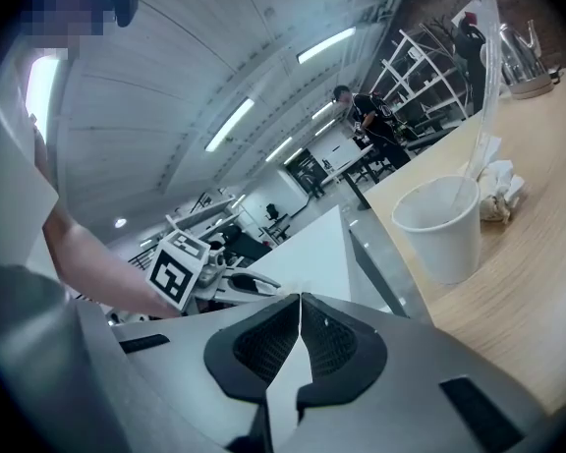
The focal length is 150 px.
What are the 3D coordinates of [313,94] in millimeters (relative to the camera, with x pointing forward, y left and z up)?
(3405, -802, 3832)

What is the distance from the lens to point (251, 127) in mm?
3312

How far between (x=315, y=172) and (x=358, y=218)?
11.487 feet

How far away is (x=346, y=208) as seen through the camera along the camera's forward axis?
2835 millimetres

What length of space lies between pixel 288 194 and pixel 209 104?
3719 millimetres

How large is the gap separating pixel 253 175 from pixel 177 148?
3.14 meters

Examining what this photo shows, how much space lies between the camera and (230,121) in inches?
82.48

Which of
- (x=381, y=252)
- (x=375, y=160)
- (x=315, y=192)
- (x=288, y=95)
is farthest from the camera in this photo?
(x=315, y=192)

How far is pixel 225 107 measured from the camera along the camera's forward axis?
6.904 feet

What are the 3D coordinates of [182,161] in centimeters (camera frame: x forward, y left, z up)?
(234.2, 184.2, 114.8)

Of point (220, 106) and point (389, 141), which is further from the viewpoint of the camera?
point (220, 106)

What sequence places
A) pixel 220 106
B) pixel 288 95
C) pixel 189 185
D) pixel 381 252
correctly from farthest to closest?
pixel 189 185 → pixel 288 95 → pixel 220 106 → pixel 381 252

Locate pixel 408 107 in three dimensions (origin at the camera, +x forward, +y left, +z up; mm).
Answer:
(1950, -2556, 2526)

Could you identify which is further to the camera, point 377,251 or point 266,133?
point 266,133

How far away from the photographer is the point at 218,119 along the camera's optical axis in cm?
224.3

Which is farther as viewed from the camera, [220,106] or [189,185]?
[189,185]

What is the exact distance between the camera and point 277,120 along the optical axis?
133.42 inches

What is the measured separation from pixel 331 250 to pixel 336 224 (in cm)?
11.4

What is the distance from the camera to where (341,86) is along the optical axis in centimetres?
135.9

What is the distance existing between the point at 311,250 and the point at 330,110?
20.101 feet

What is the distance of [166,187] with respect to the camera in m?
2.58

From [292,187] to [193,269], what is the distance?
521.1cm

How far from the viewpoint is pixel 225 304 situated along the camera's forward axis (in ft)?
0.60
